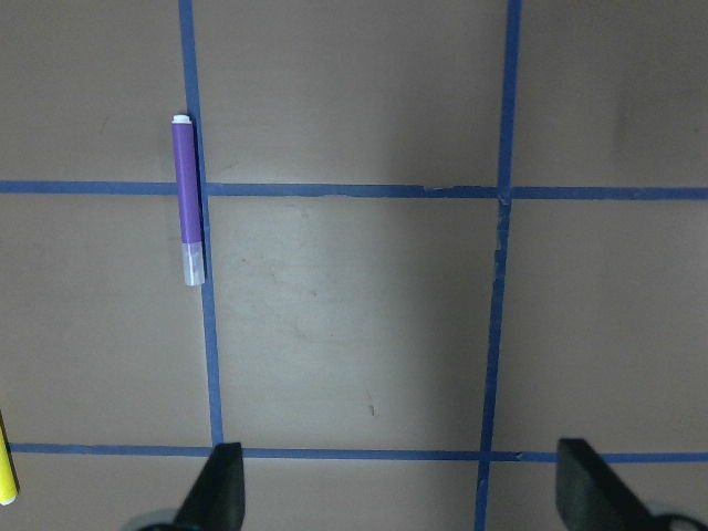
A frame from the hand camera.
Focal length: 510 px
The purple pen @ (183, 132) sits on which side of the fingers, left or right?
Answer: left
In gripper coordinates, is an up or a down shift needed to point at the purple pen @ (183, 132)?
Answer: up
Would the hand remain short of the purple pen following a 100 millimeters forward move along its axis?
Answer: yes
